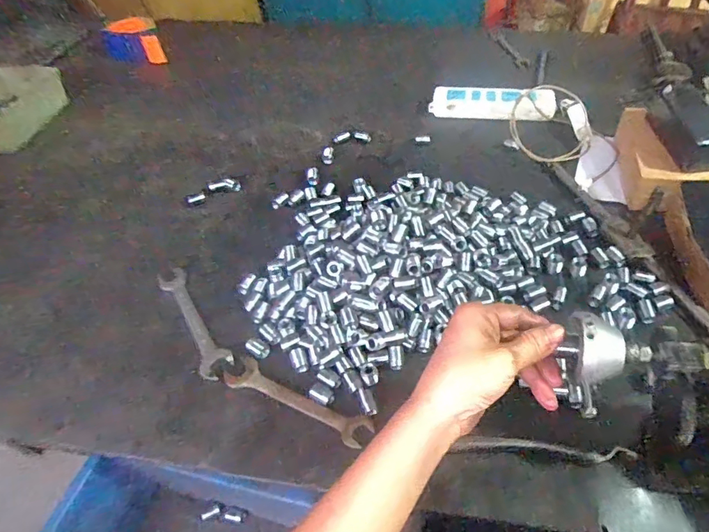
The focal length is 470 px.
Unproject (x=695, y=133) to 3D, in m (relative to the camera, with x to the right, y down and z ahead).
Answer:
(0.454, -0.176, 0.593)

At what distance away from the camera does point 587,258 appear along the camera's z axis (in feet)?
1.91

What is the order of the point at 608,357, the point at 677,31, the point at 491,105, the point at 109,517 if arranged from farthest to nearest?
1. the point at 677,31
2. the point at 491,105
3. the point at 109,517
4. the point at 608,357

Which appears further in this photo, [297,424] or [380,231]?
[380,231]

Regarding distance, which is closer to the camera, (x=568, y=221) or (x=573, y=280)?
(x=573, y=280)

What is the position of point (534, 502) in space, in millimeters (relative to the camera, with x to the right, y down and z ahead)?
(204, 267, 517)

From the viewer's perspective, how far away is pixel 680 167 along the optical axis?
0.59 metres

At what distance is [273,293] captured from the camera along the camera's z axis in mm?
596

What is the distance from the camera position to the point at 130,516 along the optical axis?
2.063 feet

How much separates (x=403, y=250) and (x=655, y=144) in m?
0.40

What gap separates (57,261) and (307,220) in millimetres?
331

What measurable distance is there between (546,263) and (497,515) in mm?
303

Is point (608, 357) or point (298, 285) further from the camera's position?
point (298, 285)

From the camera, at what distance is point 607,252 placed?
580 millimetres

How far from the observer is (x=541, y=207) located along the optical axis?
0.65 meters

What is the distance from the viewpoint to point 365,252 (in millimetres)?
568

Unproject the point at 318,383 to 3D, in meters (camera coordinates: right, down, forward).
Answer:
(-0.038, 0.126, 0.509)

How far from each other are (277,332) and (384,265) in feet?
0.48

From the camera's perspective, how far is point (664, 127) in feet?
2.08

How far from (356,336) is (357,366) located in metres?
0.03

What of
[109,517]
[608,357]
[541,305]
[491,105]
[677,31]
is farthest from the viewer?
[677,31]

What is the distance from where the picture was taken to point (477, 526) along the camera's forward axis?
0.52 metres

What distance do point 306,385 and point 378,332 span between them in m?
0.10
